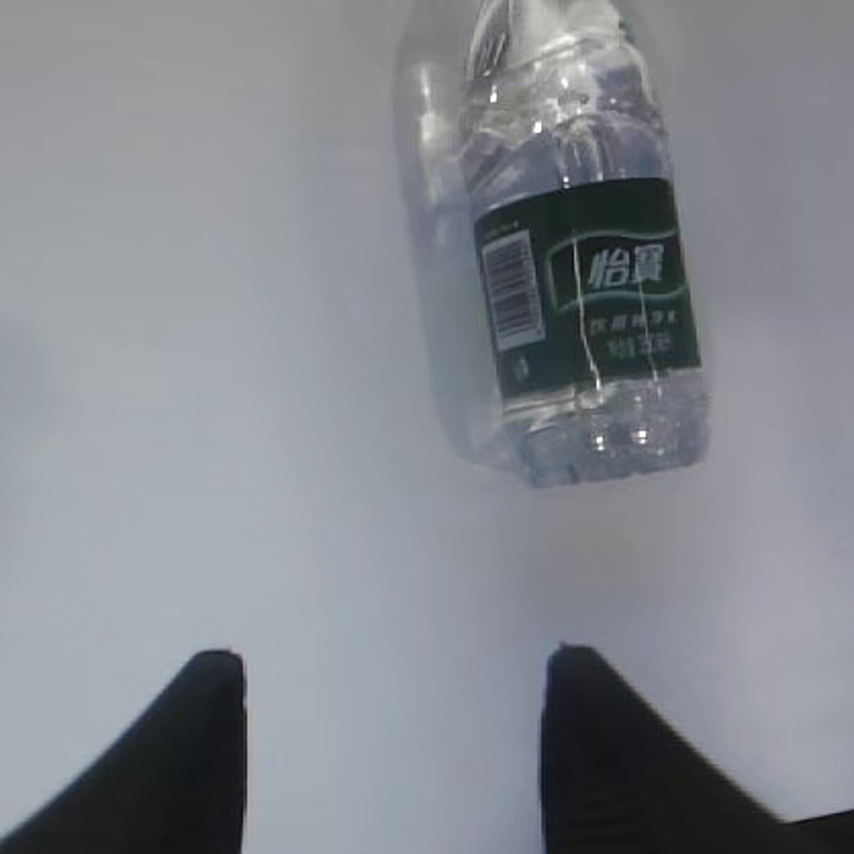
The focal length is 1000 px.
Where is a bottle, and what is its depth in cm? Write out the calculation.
Position in the image: (564, 133)
Edges: (479, 251), (677, 219)
Size in pixels = sqrt((677 - 479)**2 + (251 - 219)**2) = 201 px
Actual size ~ 5.6 cm
Distance from the camera = focal length * actual size / size in pixels = 1000 * 5.6 / 201 = 27.9 cm
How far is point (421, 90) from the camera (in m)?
0.331
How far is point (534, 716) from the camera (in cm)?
33.4
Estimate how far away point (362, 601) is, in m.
0.331
